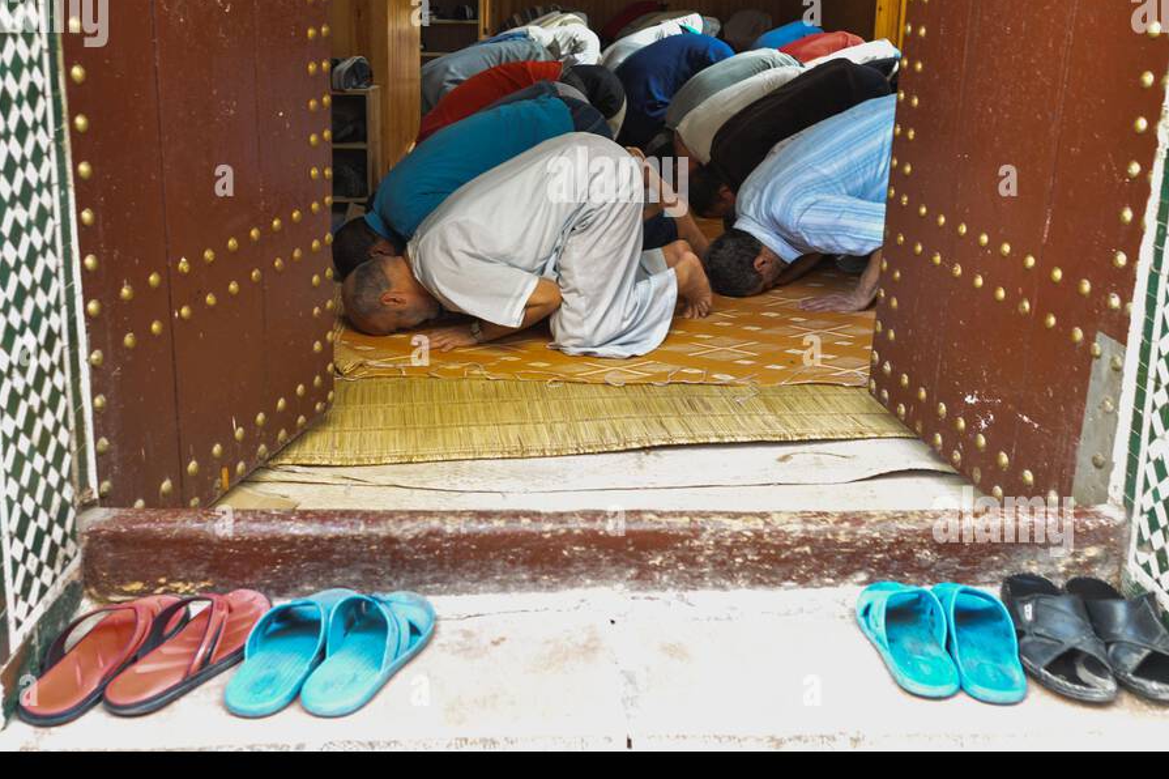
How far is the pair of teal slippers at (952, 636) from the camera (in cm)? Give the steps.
Endpoints: (863, 634), (1017, 635)
True size: about 23.4 cm
Size in pixels = sqrt((1017 - 863)^2 + (635 - 634)^2) = 154 px
Focal length: about 1180 px
Distance from the camera = focal length * true size / size in pixels = 1180 * 23.4 / 154 = 179.3 cm
